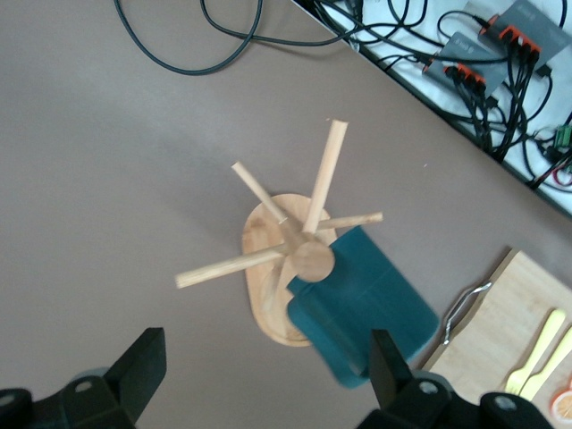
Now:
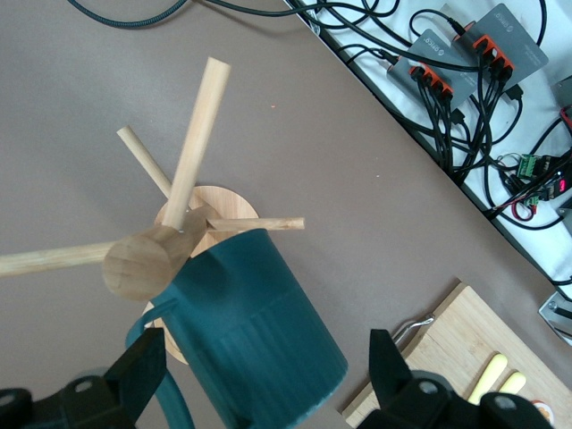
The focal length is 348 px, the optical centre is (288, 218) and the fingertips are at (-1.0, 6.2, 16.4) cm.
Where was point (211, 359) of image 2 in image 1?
[343, 322]
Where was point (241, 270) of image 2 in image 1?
[357, 256]
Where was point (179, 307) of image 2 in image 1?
[316, 288]
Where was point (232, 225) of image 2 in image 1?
[326, 225]
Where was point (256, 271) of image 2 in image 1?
[366, 256]
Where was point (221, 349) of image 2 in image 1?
[349, 315]
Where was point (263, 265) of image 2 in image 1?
[369, 252]
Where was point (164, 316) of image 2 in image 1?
[302, 297]
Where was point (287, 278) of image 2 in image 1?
[386, 259]
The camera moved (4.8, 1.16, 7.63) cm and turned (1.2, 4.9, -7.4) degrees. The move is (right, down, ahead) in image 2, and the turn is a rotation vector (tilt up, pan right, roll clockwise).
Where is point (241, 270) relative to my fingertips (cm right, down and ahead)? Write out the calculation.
Match in image 1: (357, 256)
Lens distortion: small
With the camera's turn undone = (357, 256) rotated by (-1.2, -4.9, 7.4) degrees = (321, 269)
Parallax in x = 321 − 241 = 80 px
Pixels from centre = 321 − 288 = 33 px
Depth = (focal length × move right − pixels from centre × move ahead) ÷ parallax = (348 × 4.8 − 33 × 7.63) ÷ 80 = (1670.4 − 251.79) ÷ 80 = 1418.61 ÷ 80 = 17.7 cm
Right of the camera = (x − centre x) × depth ÷ focal length = (241 − 288) × 17.7 ÷ 348 = -2.4 cm
Down from the camera = (y − centre y) × depth ÷ focal length = (270 − 218) × 17.7 ÷ 348 = 2.6 cm
Offset = (right, down, depth) − fingertips = (-2.4, 2.6, 17.7) − (-1.0, 6.2, 16.4) = (-1.4, -3.6, 1.3) cm
If I closed now, would that point be between the fingertips? no
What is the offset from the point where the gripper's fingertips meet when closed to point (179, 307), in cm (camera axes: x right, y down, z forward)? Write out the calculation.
Match in image 1: (316, 288)
Lens distortion: small
With the camera's turn undone = (316, 288) rotated by (-1.2, -4.9, 7.4) degrees = (277, 297)
Parallax in x = 277 − 179 = 98 px
Pixels from centre = 277 − 288 = -11 px
Depth = (focal length × move right − pixels from centre × move ahead) ÷ parallax = (348 × 4.8 − (-11) × 7.63) ÷ 98 = (1670.4 − (-83.93)) ÷ 98 = 1754.33 ÷ 98 = 17.9 cm
Right of the camera = (x − centre x) × depth ÷ focal length = (179 − 288) × 17.9 ÷ 348 = -5.6 cm
Down from the camera = (y − centre y) × depth ÷ focal length = (307 − 218) × 17.9 ÷ 348 = 4.6 cm
Offset = (right, down, depth) − fingertips = (-5.6, 4.6, 17.9) − (-1.0, 6.2, 16.4) = (-4.6, -1.6, 1.5) cm
If I closed now, would that point be between the fingertips? no
